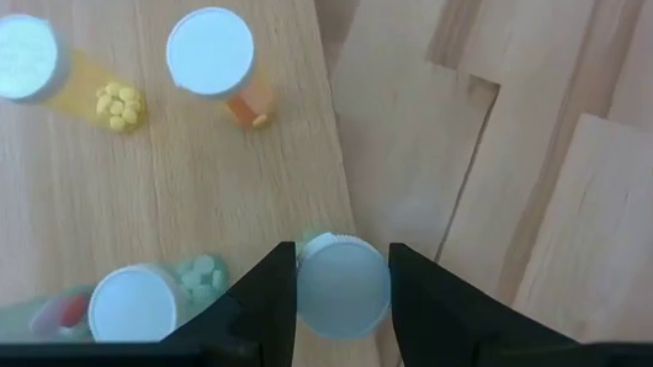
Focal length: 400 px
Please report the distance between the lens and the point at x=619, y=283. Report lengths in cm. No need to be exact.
Around 21 centimetres
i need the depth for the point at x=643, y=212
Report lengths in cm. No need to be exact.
Around 21 centimetres
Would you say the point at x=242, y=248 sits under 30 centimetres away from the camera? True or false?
True
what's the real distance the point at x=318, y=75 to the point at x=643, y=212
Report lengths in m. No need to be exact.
Around 0.18 metres
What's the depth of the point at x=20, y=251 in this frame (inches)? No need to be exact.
Around 7 inches
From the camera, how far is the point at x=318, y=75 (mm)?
Around 174 millimetres
